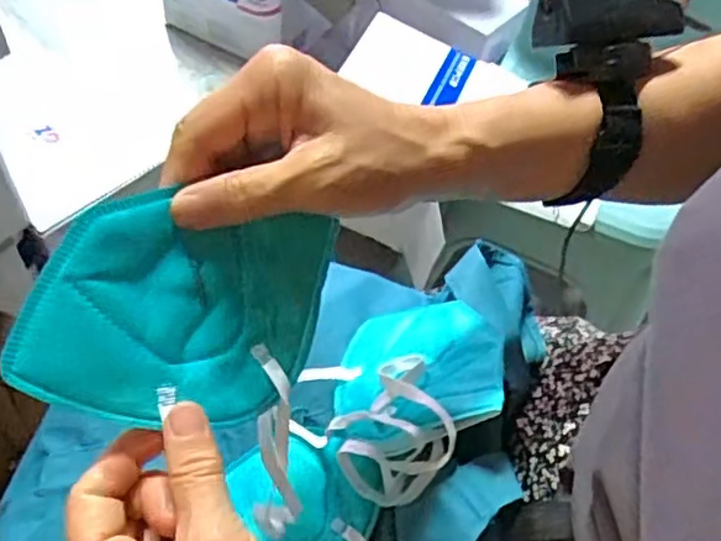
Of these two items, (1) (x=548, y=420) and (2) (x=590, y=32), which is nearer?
(2) (x=590, y=32)

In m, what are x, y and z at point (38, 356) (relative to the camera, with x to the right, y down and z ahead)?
(-0.123, 0.033, 0.278)

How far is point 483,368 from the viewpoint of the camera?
0.40 metres

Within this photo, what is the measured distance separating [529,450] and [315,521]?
0.14m

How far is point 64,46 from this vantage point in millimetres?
1238

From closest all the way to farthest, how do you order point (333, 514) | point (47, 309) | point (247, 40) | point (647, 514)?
point (647, 514), point (47, 309), point (333, 514), point (247, 40)

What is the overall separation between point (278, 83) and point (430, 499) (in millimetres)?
229

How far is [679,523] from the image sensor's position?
0.715ft

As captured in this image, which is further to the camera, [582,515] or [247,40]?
[247,40]

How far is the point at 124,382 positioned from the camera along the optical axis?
11.64 inches

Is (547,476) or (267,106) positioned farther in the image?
(547,476)

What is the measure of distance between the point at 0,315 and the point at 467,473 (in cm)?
62.8

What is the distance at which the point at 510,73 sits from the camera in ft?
3.38

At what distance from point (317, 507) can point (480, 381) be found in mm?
135

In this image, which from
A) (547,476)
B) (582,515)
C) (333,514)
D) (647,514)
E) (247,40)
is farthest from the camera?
(247,40)

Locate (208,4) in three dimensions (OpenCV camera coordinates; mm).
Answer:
(-238, -416, 1135)

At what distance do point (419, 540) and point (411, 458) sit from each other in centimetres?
4.3

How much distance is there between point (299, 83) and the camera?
29.8cm

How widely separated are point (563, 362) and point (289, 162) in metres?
0.25

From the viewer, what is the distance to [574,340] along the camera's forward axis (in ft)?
1.59

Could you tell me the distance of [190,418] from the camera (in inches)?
11.66

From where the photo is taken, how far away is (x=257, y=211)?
0.979ft

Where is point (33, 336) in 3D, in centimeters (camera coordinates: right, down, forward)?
(-12.4, 2.5, 27.7)
